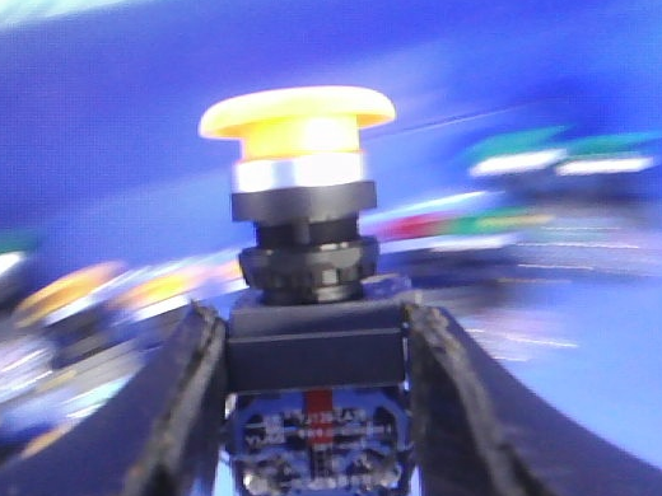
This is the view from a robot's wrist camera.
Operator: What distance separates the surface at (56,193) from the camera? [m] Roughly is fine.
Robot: The surface at (56,193) sits about 0.33 metres away.
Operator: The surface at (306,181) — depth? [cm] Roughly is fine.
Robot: 11 centimetres, roughly.
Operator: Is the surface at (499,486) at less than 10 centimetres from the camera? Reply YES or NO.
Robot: YES.
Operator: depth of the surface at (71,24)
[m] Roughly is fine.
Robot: Estimated at 0.22 metres.
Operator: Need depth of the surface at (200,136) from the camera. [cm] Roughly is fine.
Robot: That's 32 centimetres.
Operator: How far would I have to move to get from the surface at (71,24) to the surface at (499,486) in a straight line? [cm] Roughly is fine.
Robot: ~22 centimetres
